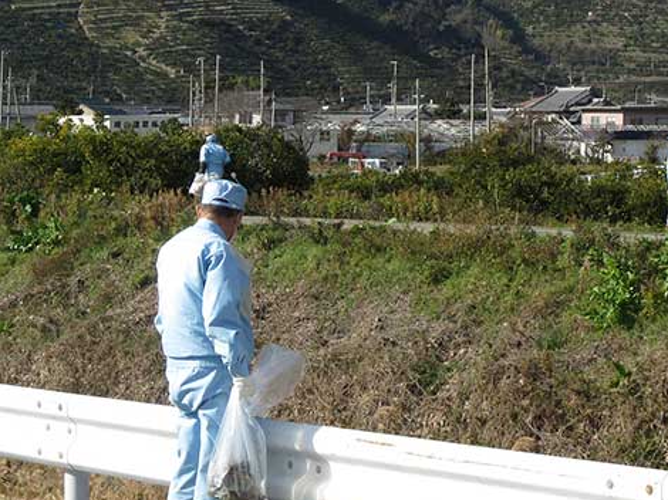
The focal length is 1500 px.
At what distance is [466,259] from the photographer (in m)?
17.9

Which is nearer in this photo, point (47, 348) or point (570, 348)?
point (570, 348)

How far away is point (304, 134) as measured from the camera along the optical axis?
68.3m

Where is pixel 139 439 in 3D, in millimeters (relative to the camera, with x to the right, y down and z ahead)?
(-989, 969, 7755)

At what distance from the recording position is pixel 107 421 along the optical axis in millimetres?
7899

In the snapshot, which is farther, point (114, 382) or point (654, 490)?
point (114, 382)

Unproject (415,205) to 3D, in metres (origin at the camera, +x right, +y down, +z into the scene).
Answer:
(1.23, -0.67, 22.50)

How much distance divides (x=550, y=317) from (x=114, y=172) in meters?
10.9

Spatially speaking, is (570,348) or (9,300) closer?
(570,348)

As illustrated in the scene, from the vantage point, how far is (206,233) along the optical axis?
7.17 meters

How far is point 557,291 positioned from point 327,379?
2860mm

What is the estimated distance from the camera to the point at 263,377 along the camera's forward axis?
695 cm

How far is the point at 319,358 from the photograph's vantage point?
16.2 m

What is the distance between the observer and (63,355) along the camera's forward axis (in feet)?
59.3

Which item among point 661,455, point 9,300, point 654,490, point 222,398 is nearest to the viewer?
point 654,490

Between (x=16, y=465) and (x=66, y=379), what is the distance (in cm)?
464

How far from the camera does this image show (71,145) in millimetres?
25893

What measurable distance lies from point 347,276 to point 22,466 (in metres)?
6.33

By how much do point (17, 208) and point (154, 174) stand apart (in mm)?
3015

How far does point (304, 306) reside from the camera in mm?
17883

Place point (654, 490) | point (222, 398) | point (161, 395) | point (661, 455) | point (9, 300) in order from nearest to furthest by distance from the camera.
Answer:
point (654, 490)
point (222, 398)
point (661, 455)
point (161, 395)
point (9, 300)

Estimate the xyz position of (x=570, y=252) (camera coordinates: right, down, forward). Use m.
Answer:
(2.74, 0.03, 17.24)

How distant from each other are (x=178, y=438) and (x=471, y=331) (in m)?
9.11
